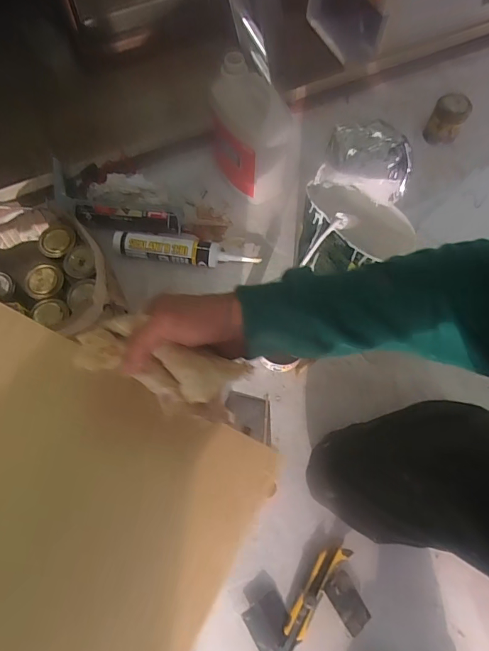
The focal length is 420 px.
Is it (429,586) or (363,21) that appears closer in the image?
(429,586)

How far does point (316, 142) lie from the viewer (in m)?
1.039

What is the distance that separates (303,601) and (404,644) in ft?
0.522

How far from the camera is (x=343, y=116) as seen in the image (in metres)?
1.137

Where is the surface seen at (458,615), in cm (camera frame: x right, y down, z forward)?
(32.4, 44.3, 65.9)

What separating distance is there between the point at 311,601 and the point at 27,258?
81.3 cm

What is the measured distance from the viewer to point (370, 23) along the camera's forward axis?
45.17 inches

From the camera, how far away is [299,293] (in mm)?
365

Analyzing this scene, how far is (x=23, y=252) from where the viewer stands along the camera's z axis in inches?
33.31

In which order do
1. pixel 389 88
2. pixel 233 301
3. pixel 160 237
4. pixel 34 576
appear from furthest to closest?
pixel 389 88, pixel 160 237, pixel 34 576, pixel 233 301

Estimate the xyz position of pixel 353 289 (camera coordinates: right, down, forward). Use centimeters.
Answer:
(8.9, -3.0, 36.2)

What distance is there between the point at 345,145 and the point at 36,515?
2.207 feet

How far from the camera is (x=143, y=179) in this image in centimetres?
91.1

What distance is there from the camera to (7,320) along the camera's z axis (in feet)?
1.456

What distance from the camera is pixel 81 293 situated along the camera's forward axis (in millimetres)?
761

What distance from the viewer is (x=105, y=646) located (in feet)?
1.284

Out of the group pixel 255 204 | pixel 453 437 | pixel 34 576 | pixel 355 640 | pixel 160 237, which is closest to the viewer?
pixel 34 576

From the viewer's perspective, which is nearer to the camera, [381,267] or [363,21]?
[381,267]

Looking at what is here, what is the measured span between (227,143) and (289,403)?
522mm

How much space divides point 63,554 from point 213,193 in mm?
783

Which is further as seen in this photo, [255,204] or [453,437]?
[255,204]

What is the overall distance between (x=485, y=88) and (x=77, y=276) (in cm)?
111.4

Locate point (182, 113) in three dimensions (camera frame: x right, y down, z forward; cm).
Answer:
(-26.5, -88.1, 178.1)
